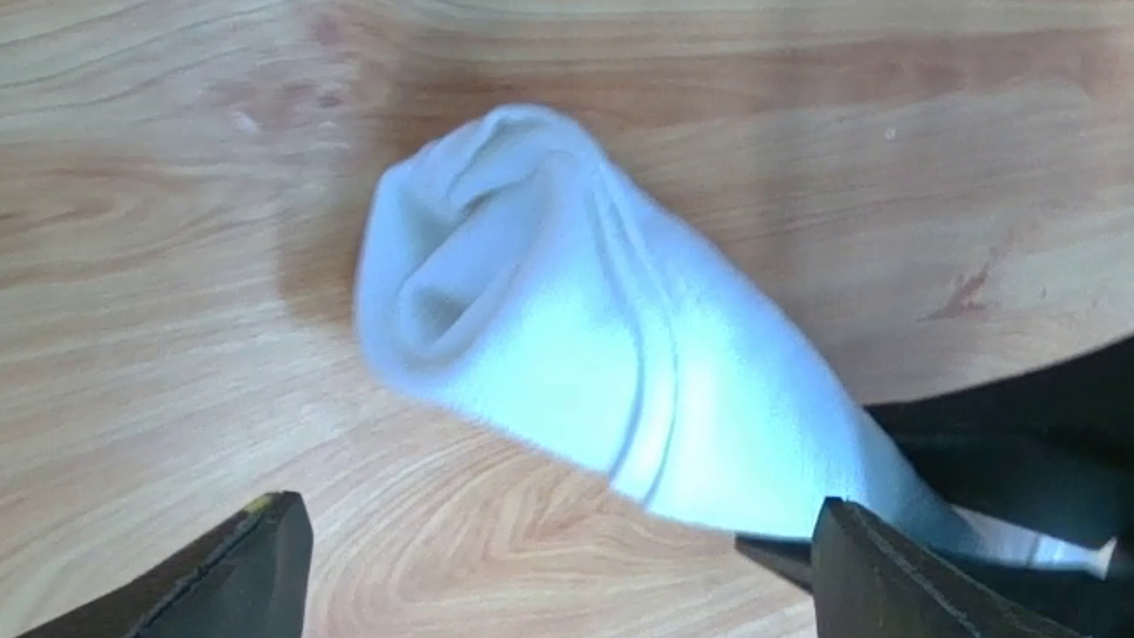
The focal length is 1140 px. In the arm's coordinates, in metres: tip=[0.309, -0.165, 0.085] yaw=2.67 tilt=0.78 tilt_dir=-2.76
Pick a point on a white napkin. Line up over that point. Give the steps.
White napkin: at (561, 319)
Spot straight below the gripper: (334, 370)
Offset right in the image ≈ 0.023 m
Offset up in the image ≈ 0.016 m
Image right, in the arm's axes = (cos(yaw), sin(yaw)) = (cos(2.67), sin(2.67)) = (-0.891, 0.454)
Image up, in the arm's axes = (-sin(yaw), cos(yaw)) = (-0.454, -0.891)
Move = offset right × image right + offset up × image up = 0.023 × (-0.891, 0.454) + 0.016 × (-0.454, -0.891) = (-0.028, -0.004) m
New position = tip + move = (0.309, -0.165) + (-0.028, -0.004) = (0.281, -0.169) m
Length of the move = √((-0.028)² + (-0.004)²) = 0.028 m
Lined up before moving (within 0.02 m)? 0.028 ≥ 0.02, so no
